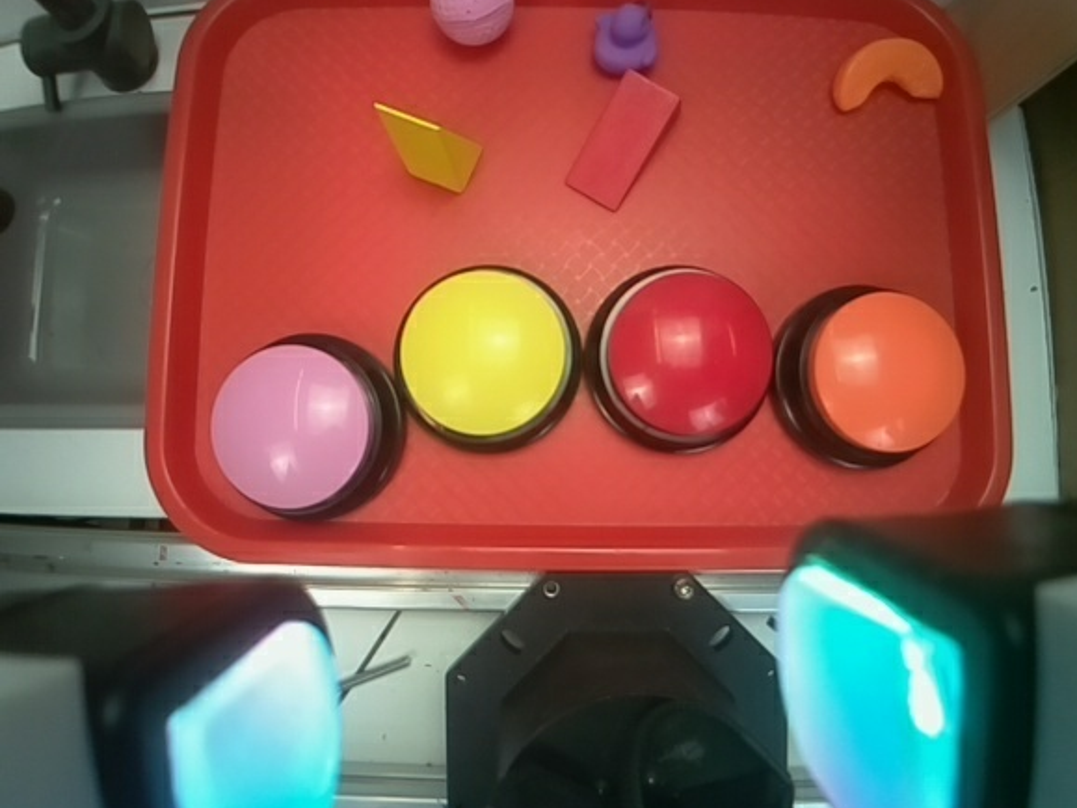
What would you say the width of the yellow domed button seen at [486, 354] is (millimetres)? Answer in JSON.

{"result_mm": 78}

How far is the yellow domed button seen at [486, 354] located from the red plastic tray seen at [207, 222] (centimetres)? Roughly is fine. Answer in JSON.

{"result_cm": 16}

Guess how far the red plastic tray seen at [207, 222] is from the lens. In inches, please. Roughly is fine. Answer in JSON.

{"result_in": 12}

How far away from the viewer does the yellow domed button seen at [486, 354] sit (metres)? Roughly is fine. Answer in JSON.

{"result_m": 0.26}

